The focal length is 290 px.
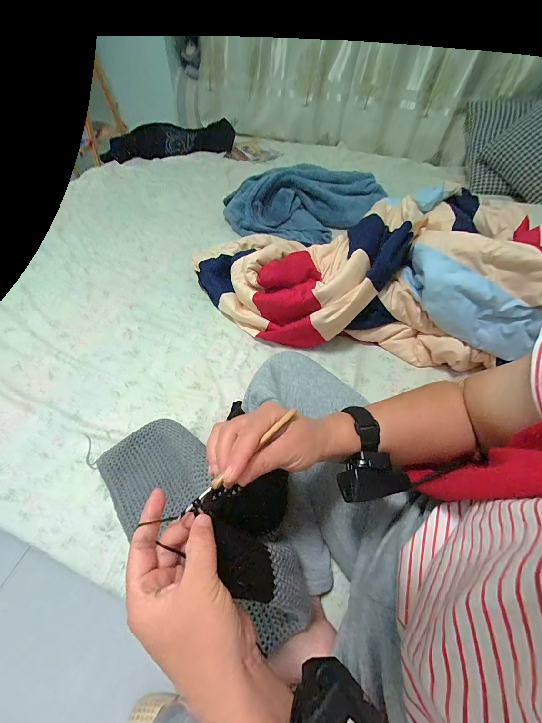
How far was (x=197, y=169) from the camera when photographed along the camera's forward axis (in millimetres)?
1206

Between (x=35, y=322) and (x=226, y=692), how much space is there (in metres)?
0.791

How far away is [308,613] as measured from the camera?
38.7 centimetres

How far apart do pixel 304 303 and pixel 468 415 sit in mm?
343

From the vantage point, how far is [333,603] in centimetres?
43.3

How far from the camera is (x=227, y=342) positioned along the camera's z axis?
67.9 cm

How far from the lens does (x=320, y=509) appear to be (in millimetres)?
420

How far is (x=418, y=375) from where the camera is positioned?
64.6 centimetres

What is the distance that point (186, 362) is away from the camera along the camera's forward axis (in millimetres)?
644

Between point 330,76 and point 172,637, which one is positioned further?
point 330,76

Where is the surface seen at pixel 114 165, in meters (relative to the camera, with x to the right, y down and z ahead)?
(-0.668, -0.837, 1.233)

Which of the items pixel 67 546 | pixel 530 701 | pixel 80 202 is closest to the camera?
pixel 530 701

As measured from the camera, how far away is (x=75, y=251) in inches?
33.59

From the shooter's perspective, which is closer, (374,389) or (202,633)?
(202,633)

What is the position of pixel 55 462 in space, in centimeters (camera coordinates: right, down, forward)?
(-36.9, 17.3, 49.5)

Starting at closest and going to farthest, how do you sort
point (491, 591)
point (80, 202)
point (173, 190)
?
point (491, 591)
point (80, 202)
point (173, 190)

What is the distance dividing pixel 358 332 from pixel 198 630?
592 millimetres

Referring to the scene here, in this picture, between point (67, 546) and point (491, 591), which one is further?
point (67, 546)

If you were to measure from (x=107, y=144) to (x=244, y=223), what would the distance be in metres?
0.830

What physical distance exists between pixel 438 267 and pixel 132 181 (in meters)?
1.184

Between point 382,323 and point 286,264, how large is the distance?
0.825 feet

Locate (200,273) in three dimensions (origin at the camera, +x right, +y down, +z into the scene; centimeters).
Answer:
(-19.2, -24.0, 78.5)

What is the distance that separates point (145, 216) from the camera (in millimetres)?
1017
